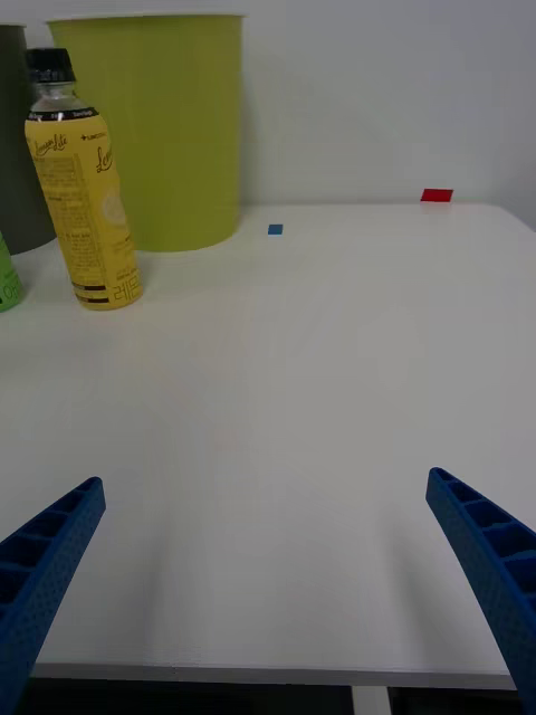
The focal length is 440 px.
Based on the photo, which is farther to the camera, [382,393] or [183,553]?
[382,393]

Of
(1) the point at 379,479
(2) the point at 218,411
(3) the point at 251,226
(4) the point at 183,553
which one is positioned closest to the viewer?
(4) the point at 183,553

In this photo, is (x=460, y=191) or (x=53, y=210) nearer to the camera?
(x=53, y=210)

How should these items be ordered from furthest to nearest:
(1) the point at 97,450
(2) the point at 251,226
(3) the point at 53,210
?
(2) the point at 251,226, (3) the point at 53,210, (1) the point at 97,450

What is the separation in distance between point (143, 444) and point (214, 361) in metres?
0.10

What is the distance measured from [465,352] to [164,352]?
24.5cm

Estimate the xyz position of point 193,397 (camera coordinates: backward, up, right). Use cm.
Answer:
(-31.8, -2.8, -5.3)

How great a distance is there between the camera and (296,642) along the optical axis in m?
0.19

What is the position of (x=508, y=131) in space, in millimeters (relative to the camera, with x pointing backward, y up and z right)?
(-601, 315, 336)

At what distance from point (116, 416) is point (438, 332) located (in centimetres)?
27.0

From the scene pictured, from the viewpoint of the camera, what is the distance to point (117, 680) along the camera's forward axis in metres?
0.18

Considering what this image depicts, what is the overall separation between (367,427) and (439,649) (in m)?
0.13

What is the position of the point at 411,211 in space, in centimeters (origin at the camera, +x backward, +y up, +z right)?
(-63.3, 21.3, 21.1)

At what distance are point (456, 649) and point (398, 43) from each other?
2.090 ft

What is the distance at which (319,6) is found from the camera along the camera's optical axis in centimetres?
52.3

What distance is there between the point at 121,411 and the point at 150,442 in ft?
0.13

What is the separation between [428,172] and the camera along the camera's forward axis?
640 millimetres

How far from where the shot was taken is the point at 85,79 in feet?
1.38

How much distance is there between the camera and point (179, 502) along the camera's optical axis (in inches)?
9.69

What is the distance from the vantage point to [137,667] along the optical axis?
7.17 inches

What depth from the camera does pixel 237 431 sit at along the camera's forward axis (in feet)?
0.95

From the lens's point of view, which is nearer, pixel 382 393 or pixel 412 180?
pixel 382 393

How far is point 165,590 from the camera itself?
206mm
